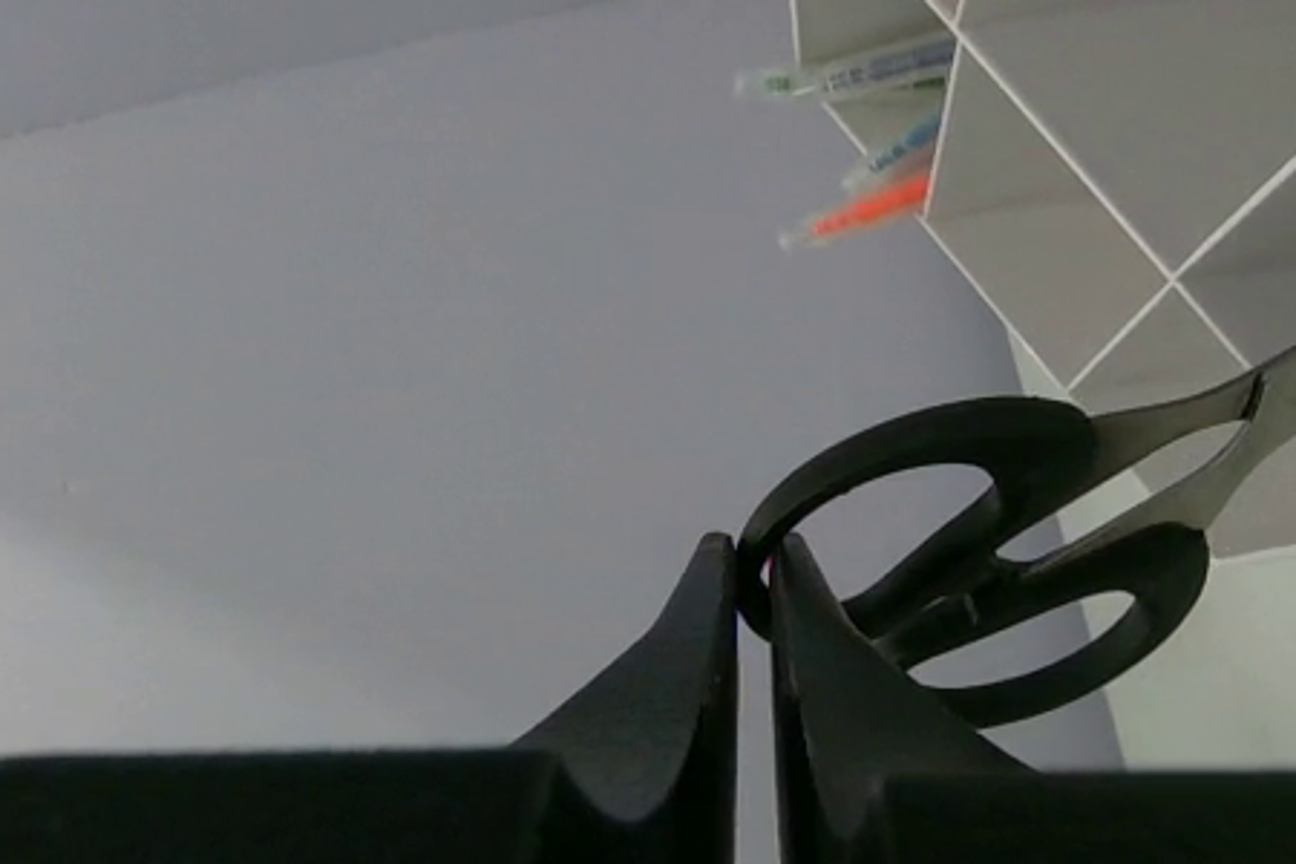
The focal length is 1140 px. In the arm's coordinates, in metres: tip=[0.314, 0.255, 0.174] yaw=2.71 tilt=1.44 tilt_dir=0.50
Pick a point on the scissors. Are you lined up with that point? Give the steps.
Scissors: at (954, 591)
Going straight down, the gripper lands at: (1251, 440)
Offset right in the picture ≈ 0.012 m, ignoring height (the point only appears left of the landing spot because of the viewpoint)
Offset up in the picture ≈ 0.003 m
Picture right, in the arm's axes = (cos(yaw), sin(yaw)) = (cos(2.71), sin(2.71)) = (-0.908, 0.418)
Picture up, in the arm's axes = (-sin(yaw), cos(yaw)) = (-0.418, -0.908)
Move = offset right × picture right + offset up × picture up = 0.012 × (-0.908, 0.418) + 0.003 × (-0.418, -0.908) = (-0.012, 0.002) m
Target = tip + move = (0.314, 0.255) + (-0.012, 0.002) = (0.302, 0.257) m
Distance to move = √((-0.012)² + 0.002²) = 0.012 m
Lined up (within 0.02 m)? 0.012 < 0.02, so yes
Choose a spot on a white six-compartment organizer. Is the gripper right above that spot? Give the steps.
White six-compartment organizer: at (1216, 136)
Going straight down, the gripper lands at: (1251, 440)
Offset right in the picture ≈ -0.035 m
Offset up in the picture ≈ -0.044 m, ignoring height (the point only appears above the landing spot because of the viewpoint)
Picture right, in the arm's axes = (cos(yaw), sin(yaw)) = (cos(2.71), sin(2.71)) = (-0.908, 0.418)
Picture up, in the arm's axes = (-sin(yaw), cos(yaw)) = (-0.418, -0.908)
Move = offset right × picture right + offset up × picture up = -0.035 × (-0.908, 0.418) + (-0.044) × (-0.418, -0.908) = (0.050, 0.025) m
Target = tip + move = (0.314, 0.255) + (0.050, 0.025) = (0.364, 0.280) m
Distance to move = √(0.050² + 0.025²) = 0.056 m
Lined up (within 0.02 m)? 0.056 ≥ 0.02, so no
